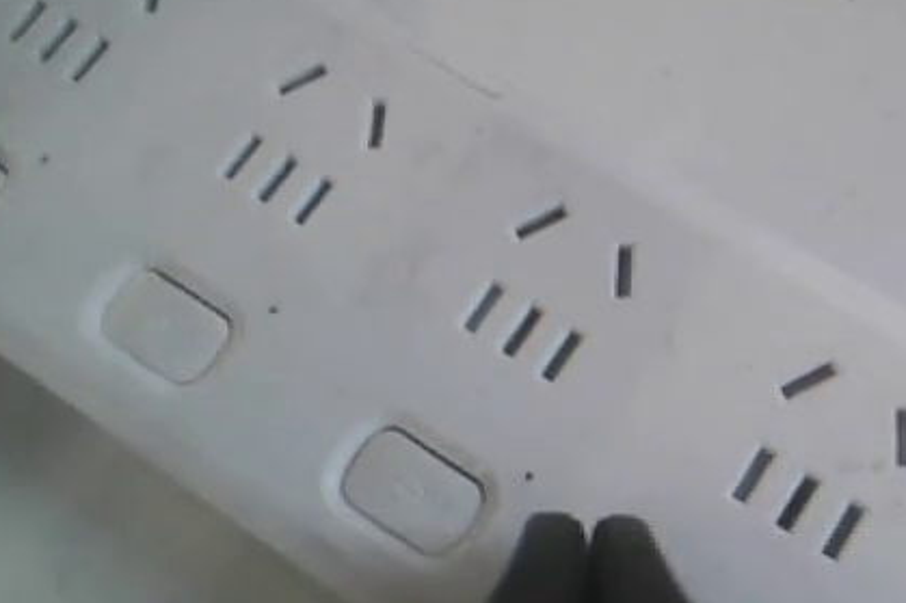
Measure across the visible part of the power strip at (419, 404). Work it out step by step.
Physical span ≈ 6.0 cm
Endpoints: (324, 577), (561, 147)
Span in pixels = √((561 - 324)² + (577 - 147)²) = 491 px
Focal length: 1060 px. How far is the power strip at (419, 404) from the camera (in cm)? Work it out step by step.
Distance = focal length · physical span / span in pixels = 1060 · 6.0 / 491 = 13.0 cm
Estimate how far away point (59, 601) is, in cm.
15.3
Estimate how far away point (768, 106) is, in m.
0.16
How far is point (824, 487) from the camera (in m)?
0.12
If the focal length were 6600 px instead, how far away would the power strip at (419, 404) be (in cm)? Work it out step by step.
Distance = focal length · physical span / span in pixels = 6600 · 6.0 / 491 = 80.7 cm
